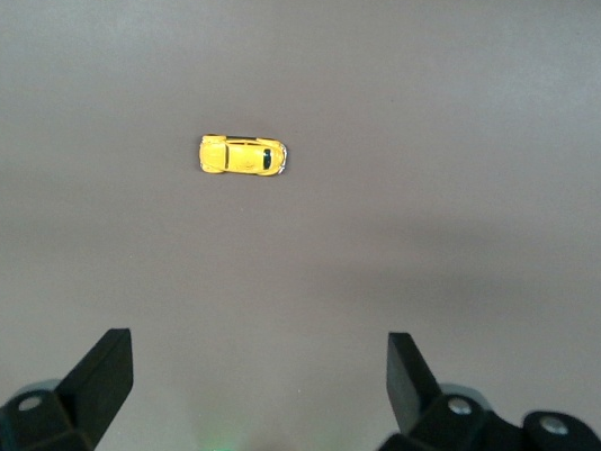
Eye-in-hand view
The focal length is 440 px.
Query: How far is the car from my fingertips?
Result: 38.2 cm
